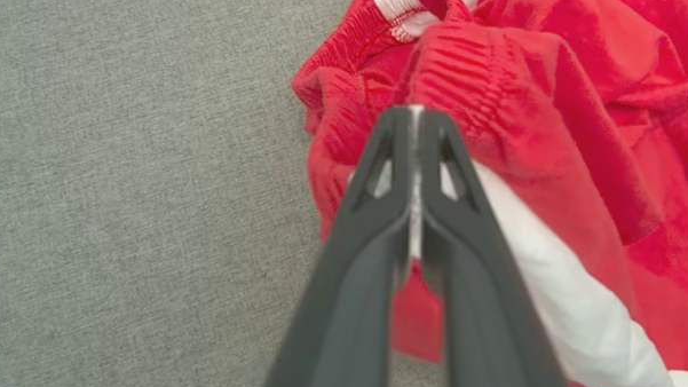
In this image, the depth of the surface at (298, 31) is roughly 263 millimeters.
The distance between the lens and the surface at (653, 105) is 213 millimeters.
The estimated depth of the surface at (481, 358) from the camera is 67 millimeters.
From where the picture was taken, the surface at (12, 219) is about 253 millimeters away.
